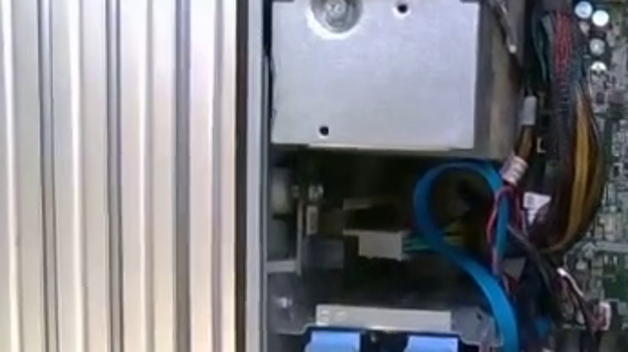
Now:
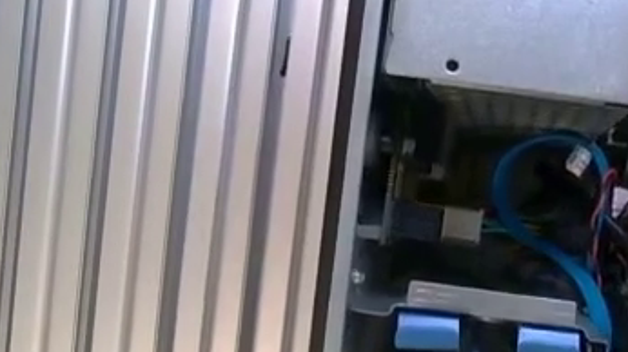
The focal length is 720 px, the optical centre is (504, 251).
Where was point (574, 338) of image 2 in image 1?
[453, 342]
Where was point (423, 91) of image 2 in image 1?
[311, 150]
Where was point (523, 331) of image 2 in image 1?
[412, 339]
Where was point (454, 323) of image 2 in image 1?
[356, 337]
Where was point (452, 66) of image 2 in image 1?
[324, 131]
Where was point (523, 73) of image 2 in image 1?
[381, 131]
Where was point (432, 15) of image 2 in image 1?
[304, 92]
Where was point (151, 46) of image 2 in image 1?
[145, 101]
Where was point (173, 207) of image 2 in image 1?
[177, 239]
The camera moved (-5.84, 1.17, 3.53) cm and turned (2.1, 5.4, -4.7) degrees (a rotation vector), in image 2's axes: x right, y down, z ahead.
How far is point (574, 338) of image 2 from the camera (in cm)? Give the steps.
Match in image 1: (453, 342)
Lens distortion: small
Corrected for the turn = (453, 342) rotated by (-2.1, -5.4, 4.7) degrees = (375, 363)
Parallax in x = 375 − 574 = -199 px
Pixels from centre = 375 − 504 = -129 px
Depth = (focal length × move right − pixels from centre × move ahead) ÷ parallax = (720 × (-5.84) − (-129) × 3.53) ÷ (-199) = (-4204.8 − (-455.37)) ÷ (-199) = -3749.43 ÷ (-199) = 18.8 cm
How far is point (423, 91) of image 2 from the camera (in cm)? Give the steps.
Match in image 1: (311, 150)
Lens distortion: small
Corrected for the turn = (311, 150) rotated by (-2.1, -5.4, 4.7) degrees = (246, 156)
Parallax in x = 246 − 423 = -177 px
Pixels from centre = 246 − 504 = -258 px
Depth = (focal length × move right − pixels from centre × move ahead) ÷ parallax = (720 × (-5.84) − (-258) × 3.53) ÷ (-177) = (-4204.8 − (-910.74)) ÷ (-177) = -3294.06 ÷ (-177) = 18.6 cm
